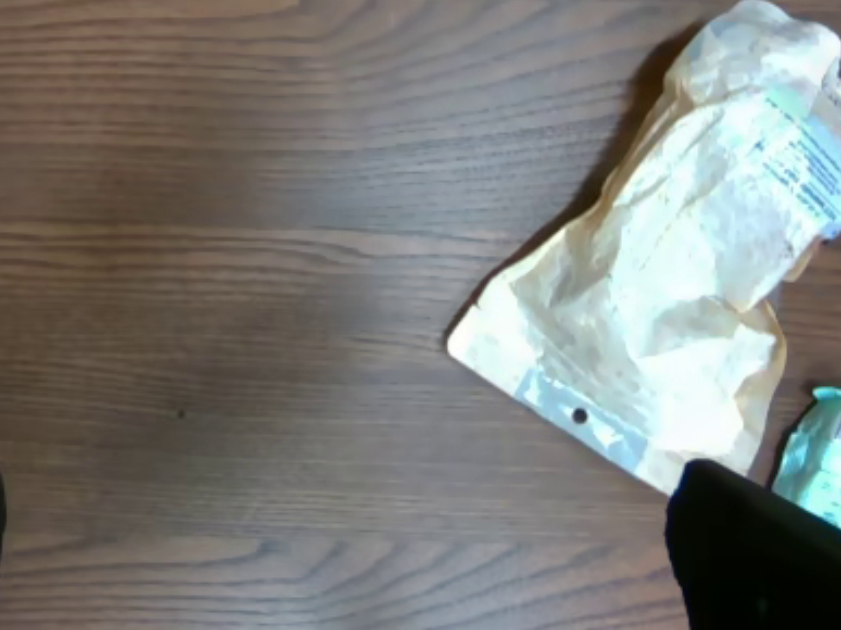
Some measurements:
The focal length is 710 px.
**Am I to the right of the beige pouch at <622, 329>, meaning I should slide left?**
No.

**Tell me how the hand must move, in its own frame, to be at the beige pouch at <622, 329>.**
139 mm right, 111 mm down, 209 mm forward.

